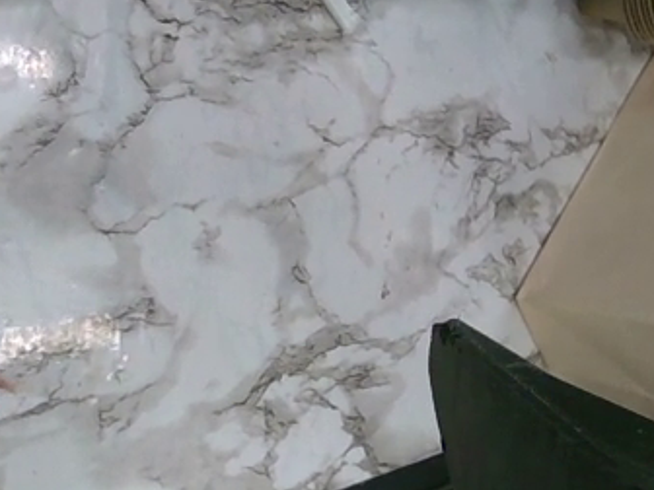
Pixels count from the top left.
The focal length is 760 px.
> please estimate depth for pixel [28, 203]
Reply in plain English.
Roughly 274 mm.
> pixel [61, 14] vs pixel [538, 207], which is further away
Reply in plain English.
My answer is pixel [538, 207].
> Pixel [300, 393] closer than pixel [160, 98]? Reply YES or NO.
NO
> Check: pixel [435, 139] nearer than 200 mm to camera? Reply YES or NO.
NO
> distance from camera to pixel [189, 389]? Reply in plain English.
339 mm or so.
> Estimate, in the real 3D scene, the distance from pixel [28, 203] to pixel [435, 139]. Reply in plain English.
Estimated: 252 mm.
